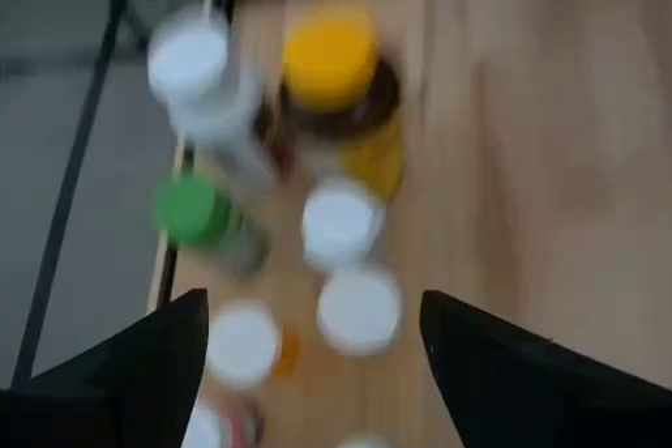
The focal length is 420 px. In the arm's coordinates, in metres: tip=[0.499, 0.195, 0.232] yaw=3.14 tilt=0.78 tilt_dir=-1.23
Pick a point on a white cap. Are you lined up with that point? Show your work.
White cap: at (358, 311)
Spot straight below the gripper: (394, 369)
Error right in the image ~ -0.010 m
Error up in the image ~ 0.024 m
Image right, in the arm's axes = (cos(yaw), sin(yaw)) = (cos(3.14), sin(3.14)) = (-1.000, 0.002)
Image up, in the arm's axes = (-sin(yaw), cos(yaw)) = (-0.002, -1.000)
Move = error right * image right + error up * image up = -0.010 * (-1.000, 0.002) + 0.024 * (-0.002, -1.000) = (0.010, -0.024) m
Target = tip + move = (0.499, 0.195) + (0.010, -0.024) = (0.509, 0.171) m
Distance to move = sqrt(0.010**2 + (-0.024)**2) = 0.026 m
Lined up (within 0.02 m)? 0.026 >= 0.02, so no
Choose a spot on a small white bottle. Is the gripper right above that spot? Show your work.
Small white bottle: at (208, 85)
Spot straight below the gripper: (394, 369)
Error right in the image ~ -0.076 m
Error up in the image ~ 0.144 m
Image right, in the arm's axes = (cos(yaw), sin(yaw)) = (cos(3.14), sin(3.14)) = (-1.000, 0.002)
Image up, in the arm's axes = (-sin(yaw), cos(yaw)) = (-0.002, -1.000)
Move = error right * image right + error up * image up = -0.076 * (-1.000, 0.002) + 0.144 * (-0.002, -1.000) = (0.076, -0.144) m
Target = tip + move = (0.499, 0.195) + (0.076, -0.144) = (0.575, 0.051) m
Distance to move = sqrt(0.076**2 + (-0.144)**2) = 0.163 m
Lined up (within 0.02 m)? 0.163 >= 0.02, so no
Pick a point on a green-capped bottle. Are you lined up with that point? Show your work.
Green-capped bottle: at (205, 224)
Spot straight below the gripper: (394, 369)
Error right in the image ~ -0.089 m
Error up in the image ~ 0.074 m
Image right, in the arm's axes = (cos(yaw), sin(yaw)) = (cos(3.14), sin(3.14)) = (-1.000, 0.002)
Image up, in the arm's axes = (-sin(yaw), cos(yaw)) = (-0.002, -1.000)
Move = error right * image right + error up * image up = -0.089 * (-1.000, 0.002) + 0.074 * (-0.002, -1.000) = (0.089, -0.074) m
Target = tip + move = (0.499, 0.195) + (0.089, -0.074) = (0.588, 0.121) m
Distance to move = sqrt(0.089**2 + (-0.074)**2) = 0.116 m
Lined up (within 0.02 m)? 0.116 >= 0.02, so no
